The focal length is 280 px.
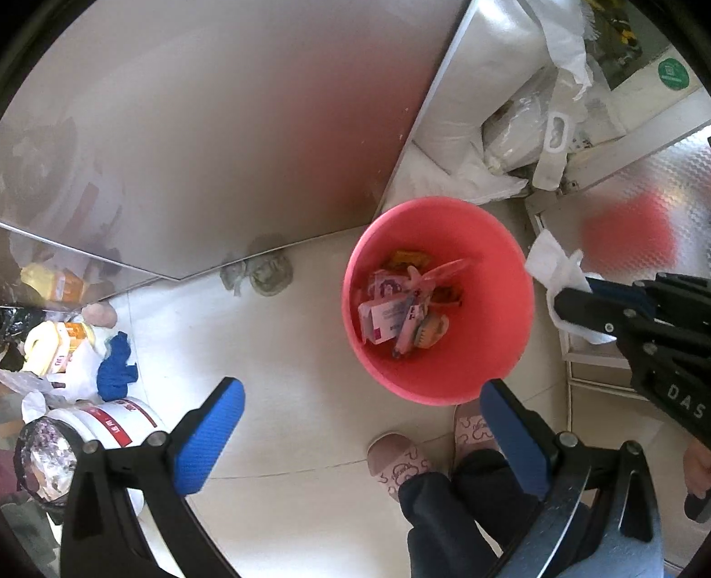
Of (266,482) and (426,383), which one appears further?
(266,482)

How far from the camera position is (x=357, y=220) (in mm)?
442

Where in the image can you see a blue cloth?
(116, 365)

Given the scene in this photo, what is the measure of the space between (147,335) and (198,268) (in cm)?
22.9

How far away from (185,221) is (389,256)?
0.318 meters

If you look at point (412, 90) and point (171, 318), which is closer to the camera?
point (412, 90)

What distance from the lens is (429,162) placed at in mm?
378

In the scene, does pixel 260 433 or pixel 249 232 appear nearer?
pixel 249 232

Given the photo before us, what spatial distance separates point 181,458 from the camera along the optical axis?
2.18 inches

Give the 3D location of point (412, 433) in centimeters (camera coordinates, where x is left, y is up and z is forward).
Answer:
(-11.7, -29.4, 50.0)

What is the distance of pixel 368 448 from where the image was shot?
49.0 centimetres

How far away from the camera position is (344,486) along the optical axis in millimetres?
474

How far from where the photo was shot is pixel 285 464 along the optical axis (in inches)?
18.51

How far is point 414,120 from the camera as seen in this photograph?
0.646 feet

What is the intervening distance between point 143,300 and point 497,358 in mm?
666

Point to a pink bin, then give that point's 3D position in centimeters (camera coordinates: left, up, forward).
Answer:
(474, 370), at (-14.7, -10.0, 30.8)

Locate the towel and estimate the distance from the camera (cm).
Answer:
(556, 266), 11.5 cm

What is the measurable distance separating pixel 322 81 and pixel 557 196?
19.20 inches

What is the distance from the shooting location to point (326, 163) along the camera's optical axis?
0.787 feet

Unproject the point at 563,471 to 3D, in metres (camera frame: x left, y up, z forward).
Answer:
(-0.054, -0.047, 0.044)

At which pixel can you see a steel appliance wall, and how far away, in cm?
(229, 129), 15.2 cm
